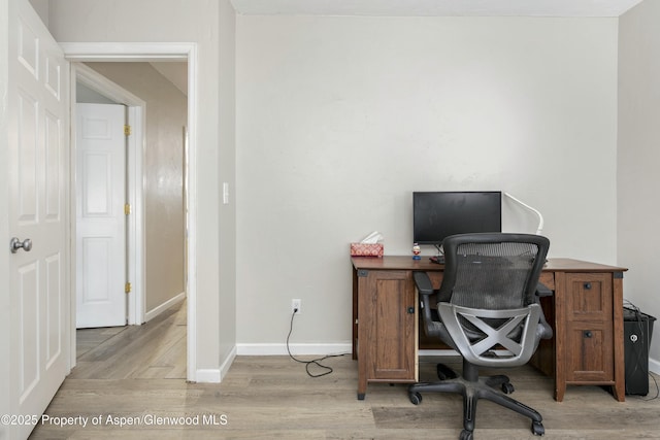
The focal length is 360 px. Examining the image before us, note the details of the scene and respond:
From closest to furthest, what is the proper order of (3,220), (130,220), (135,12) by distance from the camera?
(3,220), (135,12), (130,220)

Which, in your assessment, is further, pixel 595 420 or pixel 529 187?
pixel 529 187

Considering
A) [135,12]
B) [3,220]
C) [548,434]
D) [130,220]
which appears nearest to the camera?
[3,220]

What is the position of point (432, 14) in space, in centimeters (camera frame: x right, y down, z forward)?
(76, -152, 268)

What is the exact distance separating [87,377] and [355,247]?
76.4 inches

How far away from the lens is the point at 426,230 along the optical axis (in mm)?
2494

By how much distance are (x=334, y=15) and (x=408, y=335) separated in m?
2.31

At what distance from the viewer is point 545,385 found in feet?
7.38

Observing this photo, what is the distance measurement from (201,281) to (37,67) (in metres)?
1.41

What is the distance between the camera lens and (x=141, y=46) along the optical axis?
2.24 m

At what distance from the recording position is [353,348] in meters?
2.63

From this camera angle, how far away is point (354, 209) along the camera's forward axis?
2.72m

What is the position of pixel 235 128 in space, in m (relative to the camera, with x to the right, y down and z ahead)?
(-0.70, -0.69, 2.69)

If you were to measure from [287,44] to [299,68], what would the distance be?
20cm

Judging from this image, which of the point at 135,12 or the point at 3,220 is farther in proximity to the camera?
the point at 135,12

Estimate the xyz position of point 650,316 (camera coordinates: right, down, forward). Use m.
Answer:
(1.93, 0.58, 2.17)

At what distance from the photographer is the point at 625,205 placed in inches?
103

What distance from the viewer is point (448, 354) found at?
270 cm

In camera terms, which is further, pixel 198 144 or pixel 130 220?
pixel 130 220

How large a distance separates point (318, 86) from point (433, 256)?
1532mm

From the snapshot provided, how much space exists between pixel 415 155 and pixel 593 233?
145 cm

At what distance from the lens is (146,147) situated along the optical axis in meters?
3.56

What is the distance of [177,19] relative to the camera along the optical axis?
224 centimetres
